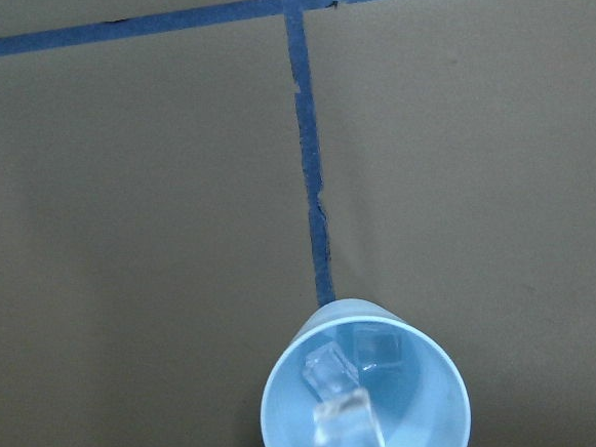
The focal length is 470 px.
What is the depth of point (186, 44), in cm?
25.4
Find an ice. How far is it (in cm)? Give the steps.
Location: (332, 375)
Opposite edges: (312, 386), (347, 359)
Apparent size = sqrt((347 - 312)**2 + (386 - 359)**2) = 44 px
Physical size ~ 2.3 cm
Depth = focal length * physical size / apparent size = 470 * 2.3 / 44 = 24.6 cm
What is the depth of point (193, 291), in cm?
26.1
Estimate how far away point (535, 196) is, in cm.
24.8
